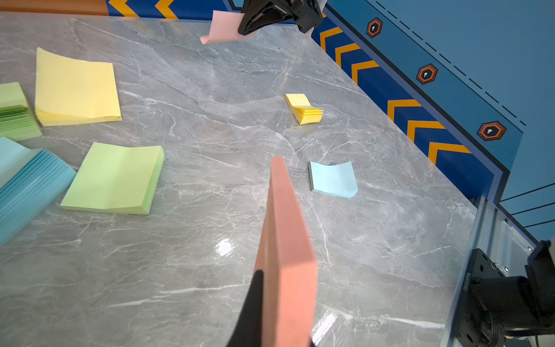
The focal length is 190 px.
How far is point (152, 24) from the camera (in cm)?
39.0
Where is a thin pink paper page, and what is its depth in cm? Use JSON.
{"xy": [226, 20], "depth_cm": 25.7}
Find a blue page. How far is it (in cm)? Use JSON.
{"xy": [332, 178], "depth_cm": 33.9}
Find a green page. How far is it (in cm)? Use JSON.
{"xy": [110, 184], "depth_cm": 21.4}
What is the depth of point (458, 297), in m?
0.32
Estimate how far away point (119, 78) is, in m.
0.30
